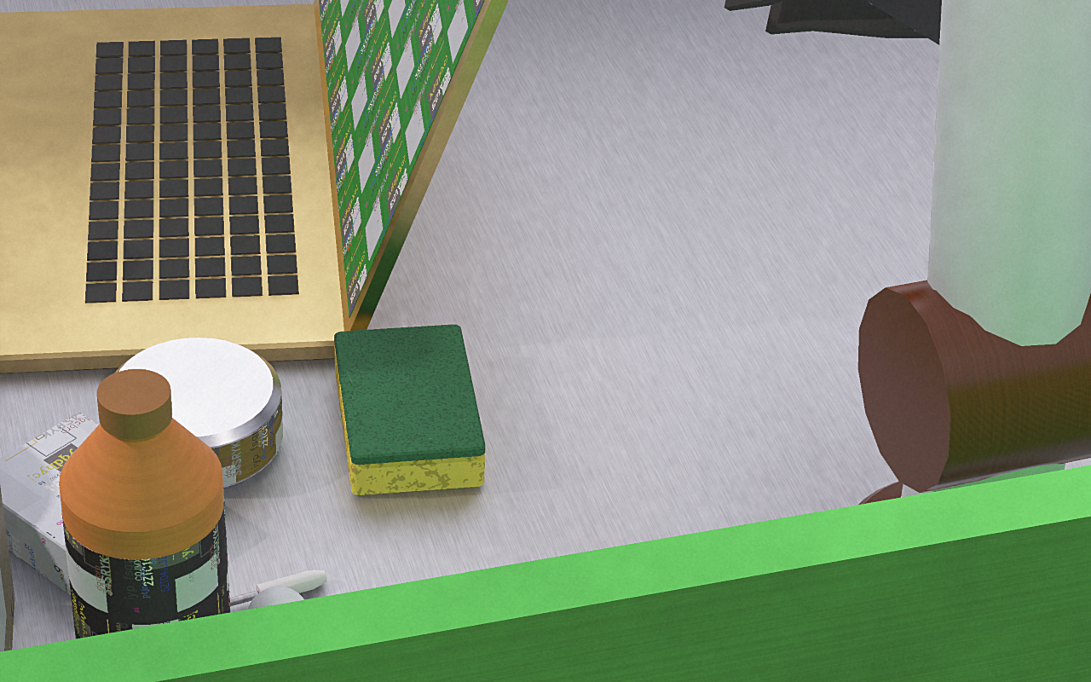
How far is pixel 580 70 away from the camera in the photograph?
150.4 centimetres

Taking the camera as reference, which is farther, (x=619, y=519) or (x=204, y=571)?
(x=619, y=519)

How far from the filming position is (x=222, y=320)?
1.271 m

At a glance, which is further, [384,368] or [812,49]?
[812,49]

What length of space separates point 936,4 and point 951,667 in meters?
0.507

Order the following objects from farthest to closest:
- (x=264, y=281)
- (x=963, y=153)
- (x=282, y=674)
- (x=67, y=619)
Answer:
(x=264, y=281)
(x=67, y=619)
(x=963, y=153)
(x=282, y=674)

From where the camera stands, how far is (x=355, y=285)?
126.4 cm

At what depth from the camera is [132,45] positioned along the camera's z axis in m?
1.482

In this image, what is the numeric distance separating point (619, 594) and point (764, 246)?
0.731 meters

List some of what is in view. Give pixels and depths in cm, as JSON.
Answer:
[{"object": "laptop", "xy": [217, 170], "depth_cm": 137.9}, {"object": "sponge", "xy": [408, 410], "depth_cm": 119.6}]

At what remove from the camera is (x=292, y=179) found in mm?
1376

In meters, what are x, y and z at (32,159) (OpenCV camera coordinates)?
(-0.289, -0.102, 1.382)

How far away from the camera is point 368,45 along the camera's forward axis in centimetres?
136.1

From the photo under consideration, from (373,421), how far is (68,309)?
193 millimetres

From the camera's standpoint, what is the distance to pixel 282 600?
1085 millimetres

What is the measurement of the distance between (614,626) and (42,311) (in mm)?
685

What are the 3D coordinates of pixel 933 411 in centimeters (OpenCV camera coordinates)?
(16.0, 2.9, 101.4)

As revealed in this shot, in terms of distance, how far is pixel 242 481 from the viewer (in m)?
1.190
